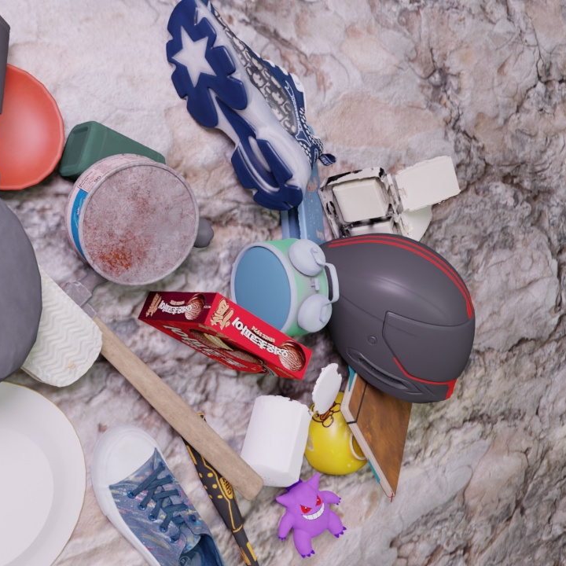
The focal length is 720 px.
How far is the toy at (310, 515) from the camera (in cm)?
97.3
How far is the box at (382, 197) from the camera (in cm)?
101.4
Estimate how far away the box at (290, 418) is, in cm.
91.8
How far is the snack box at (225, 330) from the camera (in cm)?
83.0
